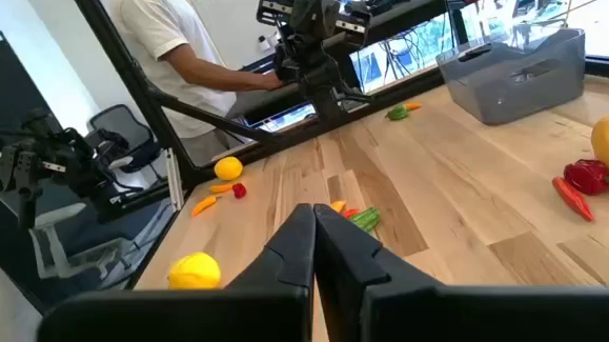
If the small red pepper located at [588, 175] rolls and bumps the yellow fruit located at [196, 269], does the yellow fruit located at [196, 269] get pushed left or right as the camera sees it?
Options: right | left
left
Discarding the one that sits higher in the picture, which of the yellow fruit located at [196, 269] or the small red pepper located at [588, 175] is kept?
Options: the small red pepper | the yellow fruit
the yellow fruit
If air were blown at the yellow fruit located at [196, 269] from the outside inward toward the photo's middle, which way would the yellow fruit located at [196, 269] be pushed, right or left?
Options: right | left
right
Would the small red pepper located at [588, 175] be on the left or right hand side of a person facing the camera head-on?
Options: left | right
left
